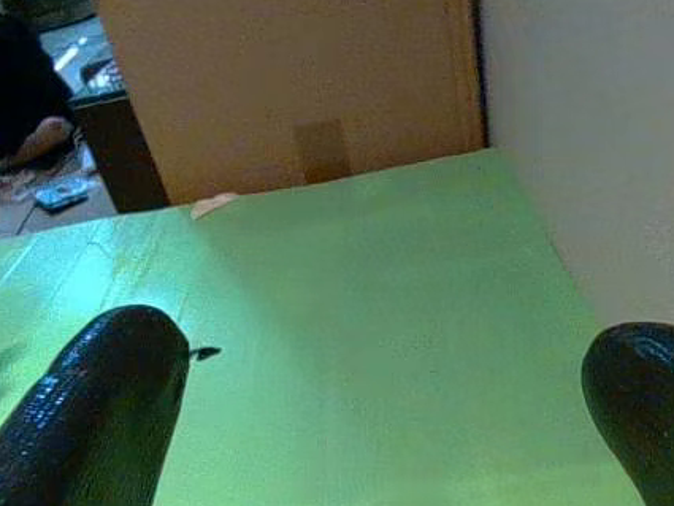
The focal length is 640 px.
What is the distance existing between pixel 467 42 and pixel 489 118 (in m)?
0.079

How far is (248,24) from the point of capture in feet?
1.929

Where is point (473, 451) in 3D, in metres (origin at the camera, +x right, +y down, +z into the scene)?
(0.066, 0.096, 0.304)

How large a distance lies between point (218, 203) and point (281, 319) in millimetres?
235

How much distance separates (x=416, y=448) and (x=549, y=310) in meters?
0.123

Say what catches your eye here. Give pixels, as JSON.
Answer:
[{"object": "big box", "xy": [286, 51]}]

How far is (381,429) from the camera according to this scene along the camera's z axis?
1.082 feet

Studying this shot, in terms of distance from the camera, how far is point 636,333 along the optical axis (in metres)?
0.090

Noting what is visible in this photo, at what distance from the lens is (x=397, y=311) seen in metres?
0.414

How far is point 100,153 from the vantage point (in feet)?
3.356

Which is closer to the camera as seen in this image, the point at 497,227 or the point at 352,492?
the point at 352,492

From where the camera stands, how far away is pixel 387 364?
0.372m

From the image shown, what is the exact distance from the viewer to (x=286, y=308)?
1.479 ft

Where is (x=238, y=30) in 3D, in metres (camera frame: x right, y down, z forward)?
(-0.089, -0.200, 0.592)

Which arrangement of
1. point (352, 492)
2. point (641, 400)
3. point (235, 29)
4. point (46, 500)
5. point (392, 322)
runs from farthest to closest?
point (235, 29) → point (392, 322) → point (352, 492) → point (641, 400) → point (46, 500)

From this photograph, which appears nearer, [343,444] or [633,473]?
[633,473]

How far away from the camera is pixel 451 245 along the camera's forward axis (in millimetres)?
468

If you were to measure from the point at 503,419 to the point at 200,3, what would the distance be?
0.451m
